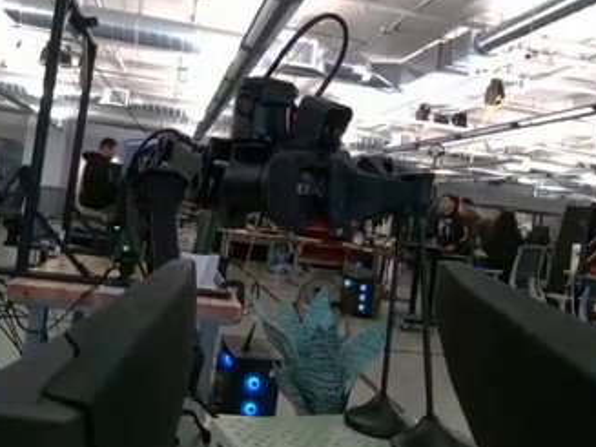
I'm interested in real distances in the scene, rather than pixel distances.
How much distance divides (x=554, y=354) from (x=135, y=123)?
18.208 ft

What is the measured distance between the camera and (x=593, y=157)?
5.651 m

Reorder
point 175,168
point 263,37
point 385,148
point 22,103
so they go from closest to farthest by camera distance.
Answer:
point 175,168, point 263,37, point 22,103, point 385,148

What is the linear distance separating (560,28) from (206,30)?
283.1 cm

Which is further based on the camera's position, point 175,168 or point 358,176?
point 175,168

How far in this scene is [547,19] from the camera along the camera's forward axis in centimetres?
396.0

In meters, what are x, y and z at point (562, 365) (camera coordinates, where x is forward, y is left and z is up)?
(0.072, -0.031, -0.016)

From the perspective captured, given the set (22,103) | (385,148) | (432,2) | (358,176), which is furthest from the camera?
(385,148)

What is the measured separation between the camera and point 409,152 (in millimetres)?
5671

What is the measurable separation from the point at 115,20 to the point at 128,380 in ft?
17.517

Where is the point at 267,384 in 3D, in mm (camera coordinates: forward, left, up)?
(2818, 150, -746)

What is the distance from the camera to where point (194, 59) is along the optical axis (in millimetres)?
5200

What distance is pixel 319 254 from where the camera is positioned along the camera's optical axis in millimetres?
6261

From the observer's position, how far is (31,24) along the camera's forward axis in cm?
463.3

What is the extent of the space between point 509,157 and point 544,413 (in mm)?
5990

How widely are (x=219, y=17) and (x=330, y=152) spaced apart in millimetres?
4733

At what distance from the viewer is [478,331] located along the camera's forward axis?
9.2 centimetres

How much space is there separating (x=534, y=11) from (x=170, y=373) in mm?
4432

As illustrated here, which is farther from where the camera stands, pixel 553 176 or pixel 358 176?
pixel 553 176

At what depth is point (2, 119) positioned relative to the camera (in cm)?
501.3

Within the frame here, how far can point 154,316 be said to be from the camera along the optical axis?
0.267 ft

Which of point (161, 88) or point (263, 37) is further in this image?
point (161, 88)

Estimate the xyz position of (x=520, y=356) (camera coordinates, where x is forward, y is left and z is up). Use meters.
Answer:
(0.080, -0.029, -0.017)
